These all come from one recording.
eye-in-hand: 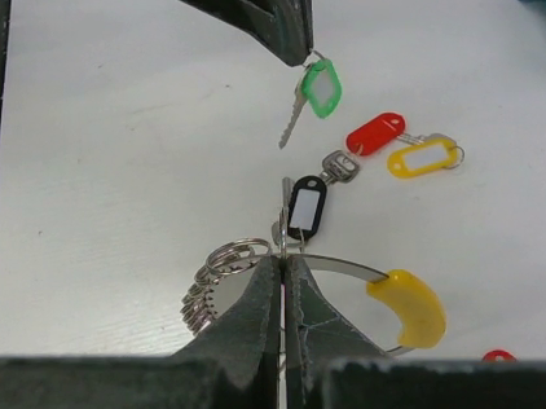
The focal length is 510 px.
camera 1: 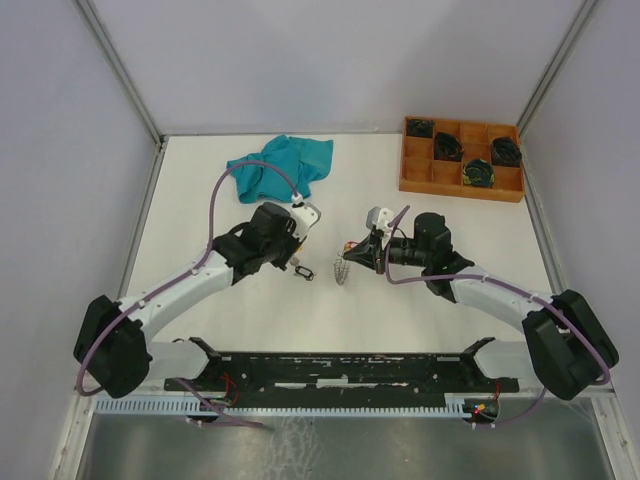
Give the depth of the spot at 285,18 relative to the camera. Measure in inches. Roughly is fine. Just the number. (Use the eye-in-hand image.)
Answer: 8
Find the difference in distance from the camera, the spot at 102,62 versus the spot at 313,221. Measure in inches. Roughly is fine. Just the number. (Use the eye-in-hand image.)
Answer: 4
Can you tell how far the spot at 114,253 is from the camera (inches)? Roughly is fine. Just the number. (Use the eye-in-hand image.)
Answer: 13
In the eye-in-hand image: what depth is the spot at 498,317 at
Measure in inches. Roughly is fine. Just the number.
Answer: 11
